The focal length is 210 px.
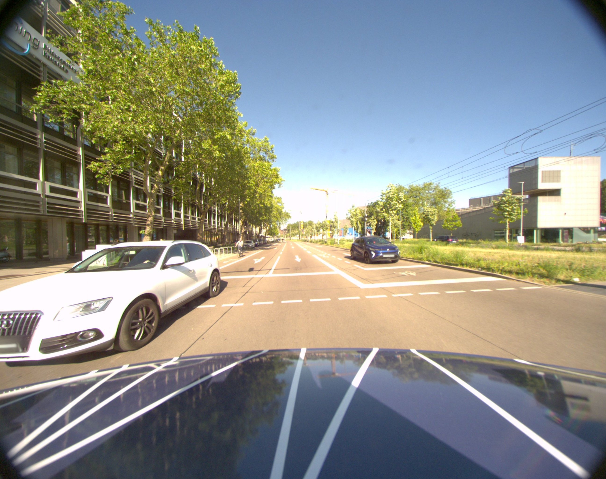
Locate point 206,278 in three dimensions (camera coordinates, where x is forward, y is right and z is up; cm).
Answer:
(555, -254, -95)

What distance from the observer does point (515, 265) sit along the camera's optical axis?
827 cm

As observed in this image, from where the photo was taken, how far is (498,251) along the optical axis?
56.8ft

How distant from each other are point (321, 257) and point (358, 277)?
8.99 metres

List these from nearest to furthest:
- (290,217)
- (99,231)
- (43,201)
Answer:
(43,201) < (99,231) < (290,217)

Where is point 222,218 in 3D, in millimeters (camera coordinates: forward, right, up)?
(52661, -20226, 5704)

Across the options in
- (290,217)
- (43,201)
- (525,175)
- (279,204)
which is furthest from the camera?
(290,217)

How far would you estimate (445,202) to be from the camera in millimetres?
73678

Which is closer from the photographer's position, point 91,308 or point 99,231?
point 91,308

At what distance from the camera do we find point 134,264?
193 inches

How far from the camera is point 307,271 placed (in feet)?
36.8

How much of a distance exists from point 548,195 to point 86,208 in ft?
194

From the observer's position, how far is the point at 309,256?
62.0ft

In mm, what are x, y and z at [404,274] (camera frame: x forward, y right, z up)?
(9081, 4296, -1389)

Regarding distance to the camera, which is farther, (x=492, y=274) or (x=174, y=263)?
(x=492, y=274)

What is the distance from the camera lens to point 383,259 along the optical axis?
37.3 ft

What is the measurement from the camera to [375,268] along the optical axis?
36.3 feet

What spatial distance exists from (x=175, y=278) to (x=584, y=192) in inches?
2158

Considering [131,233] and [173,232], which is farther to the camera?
[173,232]

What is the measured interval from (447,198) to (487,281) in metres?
80.3

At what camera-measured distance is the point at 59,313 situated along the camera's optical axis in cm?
254

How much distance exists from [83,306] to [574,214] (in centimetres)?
5417

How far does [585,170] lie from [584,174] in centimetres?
53
